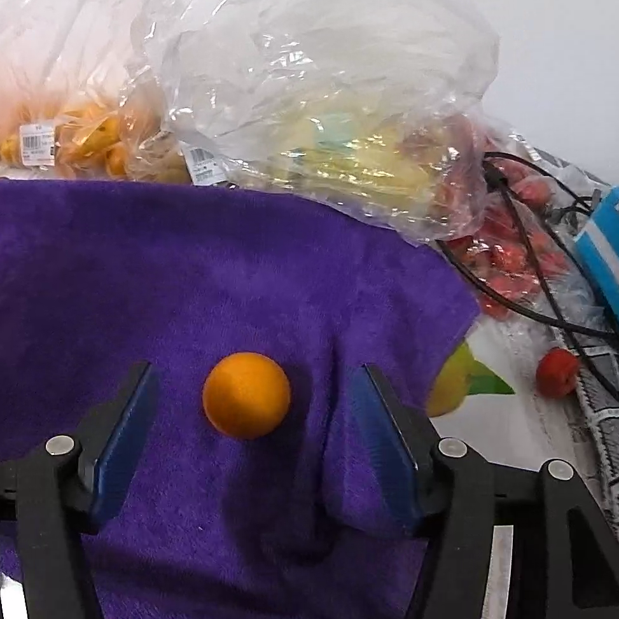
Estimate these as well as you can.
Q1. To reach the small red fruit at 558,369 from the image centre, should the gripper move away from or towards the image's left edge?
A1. away from

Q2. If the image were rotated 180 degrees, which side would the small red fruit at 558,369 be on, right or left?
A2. left

